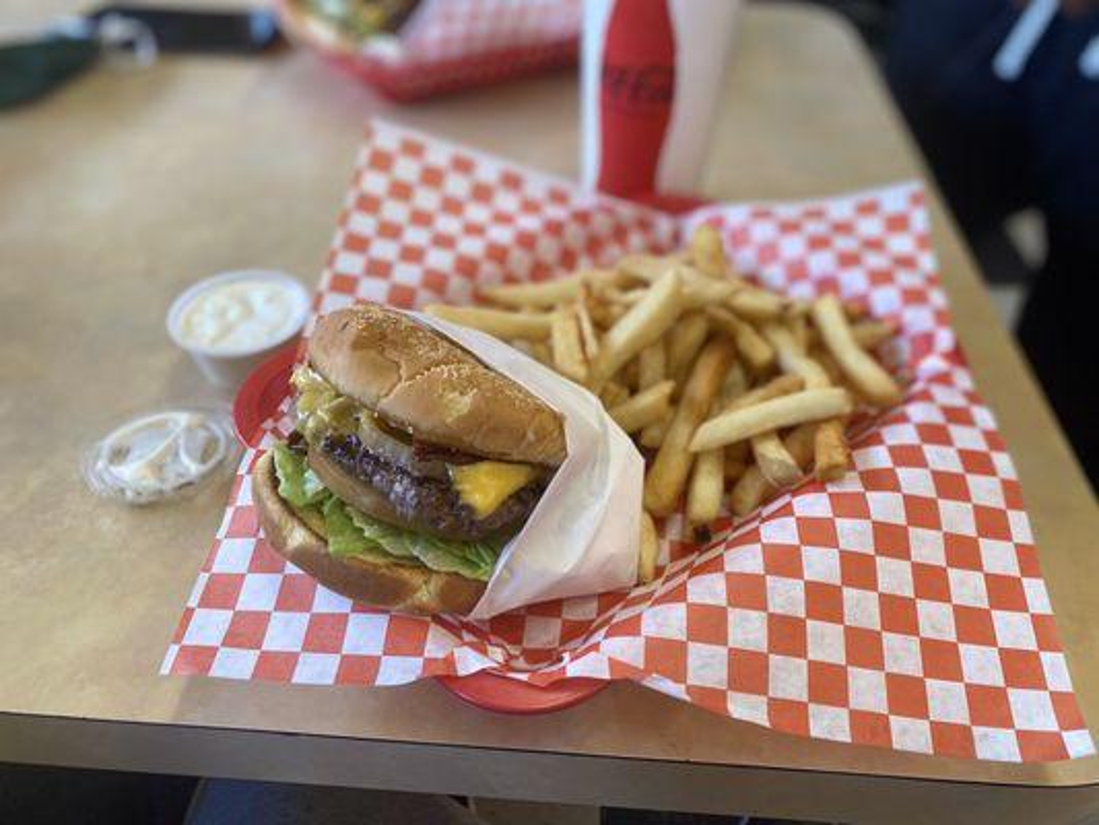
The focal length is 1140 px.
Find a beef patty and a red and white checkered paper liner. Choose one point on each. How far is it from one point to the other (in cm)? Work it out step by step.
Beef patty: at (429, 493), depth ~ 41.3 cm
Red and white checkered paper liner: at (759, 595), depth ~ 42.3 cm
Gap across the image ~ 12.7 cm
Depth gap = 42.3 - 41.3 = 1.0 cm
Straight-line distance = sqrt(gap across the image**2 + depth gap**2) = sqrt(12.7**2 + 1.0**2) = 12.7 cm
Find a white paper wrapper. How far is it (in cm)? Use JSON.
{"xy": [574, 496], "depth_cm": 43.4}
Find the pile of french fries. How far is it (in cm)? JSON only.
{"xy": [704, 374], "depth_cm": 51.4}
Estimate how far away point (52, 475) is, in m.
0.49
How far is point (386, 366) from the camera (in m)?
0.42
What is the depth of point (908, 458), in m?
0.47
